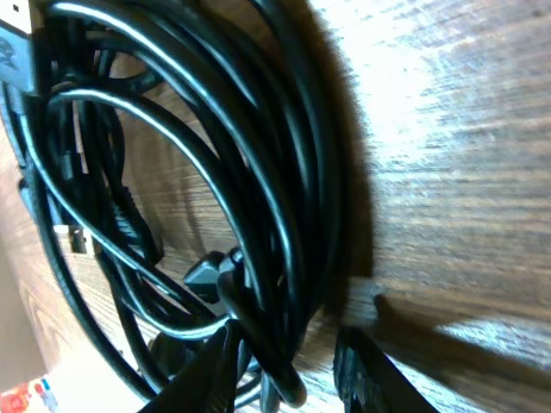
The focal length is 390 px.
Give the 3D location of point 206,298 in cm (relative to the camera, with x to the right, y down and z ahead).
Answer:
(-2.2, 3.0, 12.7)

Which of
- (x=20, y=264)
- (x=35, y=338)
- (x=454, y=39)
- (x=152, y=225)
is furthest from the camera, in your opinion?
(x=35, y=338)

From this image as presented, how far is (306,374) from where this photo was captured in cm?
12.3

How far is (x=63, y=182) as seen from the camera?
0.14 m

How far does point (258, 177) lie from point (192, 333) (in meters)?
0.06

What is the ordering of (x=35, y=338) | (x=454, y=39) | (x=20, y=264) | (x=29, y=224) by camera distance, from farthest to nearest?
(x=35, y=338) → (x=20, y=264) → (x=29, y=224) → (x=454, y=39)

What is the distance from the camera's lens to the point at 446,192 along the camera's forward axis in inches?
2.80

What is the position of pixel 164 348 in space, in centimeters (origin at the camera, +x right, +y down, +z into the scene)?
(-4.4, 5.6, 15.5)

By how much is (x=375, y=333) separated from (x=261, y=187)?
0.05 meters

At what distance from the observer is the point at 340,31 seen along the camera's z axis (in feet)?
0.26

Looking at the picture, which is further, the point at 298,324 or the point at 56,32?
the point at 56,32

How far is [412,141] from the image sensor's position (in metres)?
0.07

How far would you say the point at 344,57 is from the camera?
79 millimetres

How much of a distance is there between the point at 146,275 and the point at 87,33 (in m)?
0.08

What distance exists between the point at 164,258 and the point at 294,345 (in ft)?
0.32

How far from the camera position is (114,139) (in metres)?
0.15

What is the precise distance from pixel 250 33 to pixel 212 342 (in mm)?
73

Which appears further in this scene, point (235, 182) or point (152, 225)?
point (152, 225)

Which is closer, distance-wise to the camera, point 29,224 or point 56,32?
point 56,32

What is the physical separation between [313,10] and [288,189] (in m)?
0.04

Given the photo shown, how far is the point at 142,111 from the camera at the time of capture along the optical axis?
102 millimetres

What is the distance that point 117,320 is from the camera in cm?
26.9

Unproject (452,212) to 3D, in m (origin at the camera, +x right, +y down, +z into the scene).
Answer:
(0.033, 0.001, 0.071)
